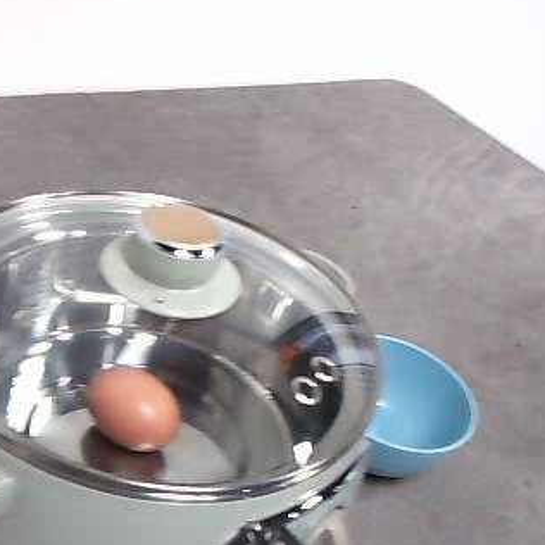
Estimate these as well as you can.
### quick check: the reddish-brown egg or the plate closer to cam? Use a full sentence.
Between the plate and the reddish-brown egg, the nearer to the camera turns out to be the reddish-brown egg.

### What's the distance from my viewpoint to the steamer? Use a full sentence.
Looking through the camera, the steamer is about 330 millimetres away.

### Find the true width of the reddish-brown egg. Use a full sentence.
Edge to edge, the reddish-brown egg spans 56 millimetres.

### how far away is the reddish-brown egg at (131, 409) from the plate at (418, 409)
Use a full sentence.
Taking depth into account, the plate and the reddish-brown egg are 242 millimetres apart.

